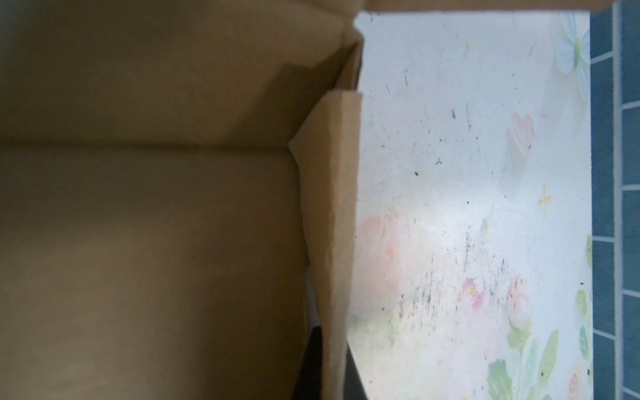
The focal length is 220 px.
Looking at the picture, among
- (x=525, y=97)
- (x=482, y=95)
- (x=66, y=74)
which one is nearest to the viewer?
(x=66, y=74)

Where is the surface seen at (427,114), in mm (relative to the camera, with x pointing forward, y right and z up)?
(135, 61, 53)

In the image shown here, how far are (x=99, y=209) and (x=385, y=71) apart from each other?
13.2 centimetres

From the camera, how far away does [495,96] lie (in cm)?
16.6

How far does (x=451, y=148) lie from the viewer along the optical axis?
14.5 cm

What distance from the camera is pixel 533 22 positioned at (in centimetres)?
19.0

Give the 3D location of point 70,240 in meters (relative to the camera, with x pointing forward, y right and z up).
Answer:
(0.067, -0.075, -0.008)

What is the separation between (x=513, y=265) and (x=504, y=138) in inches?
3.77

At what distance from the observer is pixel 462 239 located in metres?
0.152

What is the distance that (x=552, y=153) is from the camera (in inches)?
8.35

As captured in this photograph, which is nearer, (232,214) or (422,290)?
(232,214)

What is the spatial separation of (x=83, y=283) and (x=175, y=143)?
0.048 metres

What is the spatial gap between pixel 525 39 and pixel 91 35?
27.2 centimetres

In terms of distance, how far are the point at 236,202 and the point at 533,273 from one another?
25.1 centimetres

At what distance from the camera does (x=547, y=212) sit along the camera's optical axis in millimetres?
210

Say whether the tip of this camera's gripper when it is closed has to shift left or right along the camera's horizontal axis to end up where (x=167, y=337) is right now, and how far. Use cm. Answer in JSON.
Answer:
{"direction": "left", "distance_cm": 5.4}

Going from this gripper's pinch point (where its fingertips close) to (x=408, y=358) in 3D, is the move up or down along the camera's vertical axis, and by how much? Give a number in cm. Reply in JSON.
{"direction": "down", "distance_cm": 3.1}

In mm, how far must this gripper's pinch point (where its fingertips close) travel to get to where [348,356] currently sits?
21

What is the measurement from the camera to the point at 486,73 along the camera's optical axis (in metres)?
0.161

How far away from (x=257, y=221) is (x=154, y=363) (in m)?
0.056

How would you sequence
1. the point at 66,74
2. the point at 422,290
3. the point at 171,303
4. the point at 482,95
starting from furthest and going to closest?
the point at 482,95
the point at 422,290
the point at 171,303
the point at 66,74

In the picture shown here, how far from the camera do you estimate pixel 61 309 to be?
2.62 inches

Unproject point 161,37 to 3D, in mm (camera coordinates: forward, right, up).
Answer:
(62, -45, 44)

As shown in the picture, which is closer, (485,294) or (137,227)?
(137,227)

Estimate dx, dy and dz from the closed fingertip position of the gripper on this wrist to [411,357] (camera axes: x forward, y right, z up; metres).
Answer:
(0.039, 0.051, -0.031)

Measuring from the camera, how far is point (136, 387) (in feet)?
0.243
